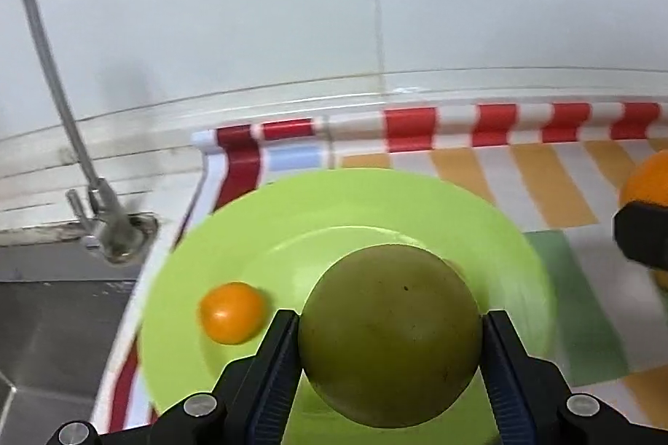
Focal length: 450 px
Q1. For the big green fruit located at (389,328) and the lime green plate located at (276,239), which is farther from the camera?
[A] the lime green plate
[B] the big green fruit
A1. [A]

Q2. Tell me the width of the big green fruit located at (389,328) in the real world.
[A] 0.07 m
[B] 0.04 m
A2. [B]

